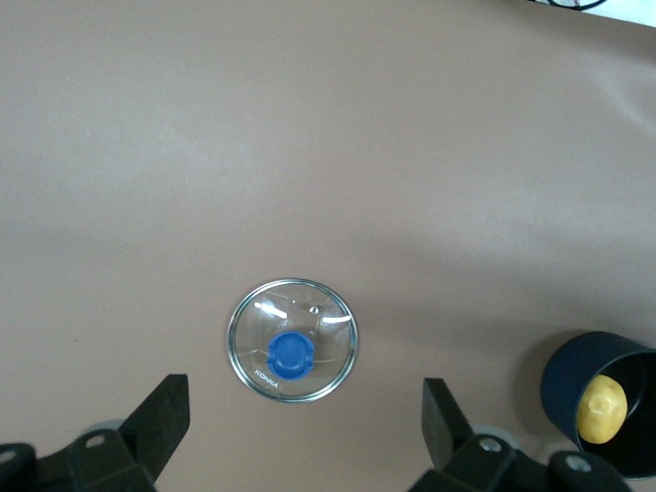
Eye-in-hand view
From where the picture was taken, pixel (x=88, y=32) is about 473 millimeters away.
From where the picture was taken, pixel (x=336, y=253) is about 523 millimeters away.
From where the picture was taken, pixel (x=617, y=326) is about 558 millimeters away.
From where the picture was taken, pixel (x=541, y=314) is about 549 millimeters away.
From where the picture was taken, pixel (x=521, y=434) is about 568 millimeters away.
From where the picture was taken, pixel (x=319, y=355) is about 537 millimeters away.
